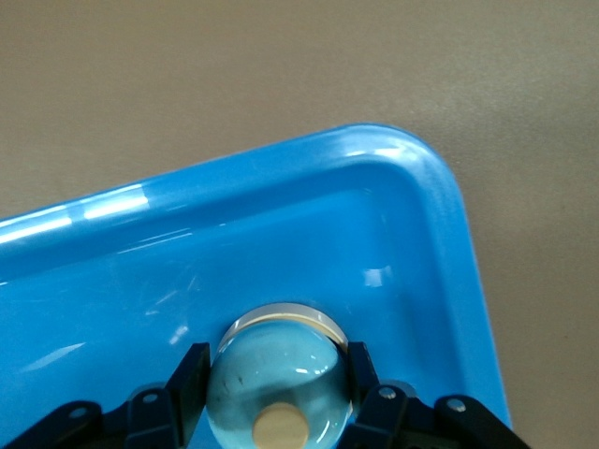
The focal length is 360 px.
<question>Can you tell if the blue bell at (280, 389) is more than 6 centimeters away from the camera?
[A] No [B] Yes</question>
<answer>[B] Yes</answer>
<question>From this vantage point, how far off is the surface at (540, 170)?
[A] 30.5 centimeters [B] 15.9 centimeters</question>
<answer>[B] 15.9 centimeters</answer>
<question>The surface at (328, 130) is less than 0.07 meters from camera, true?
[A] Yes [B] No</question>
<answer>[B] No</answer>
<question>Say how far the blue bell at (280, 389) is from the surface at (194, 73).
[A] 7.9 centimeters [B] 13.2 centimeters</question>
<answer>[B] 13.2 centimeters</answer>
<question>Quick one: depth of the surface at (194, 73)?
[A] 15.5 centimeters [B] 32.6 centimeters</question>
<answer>[A] 15.5 centimeters</answer>
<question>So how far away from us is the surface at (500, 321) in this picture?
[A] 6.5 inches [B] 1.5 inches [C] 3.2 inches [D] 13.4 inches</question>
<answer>[A] 6.5 inches</answer>
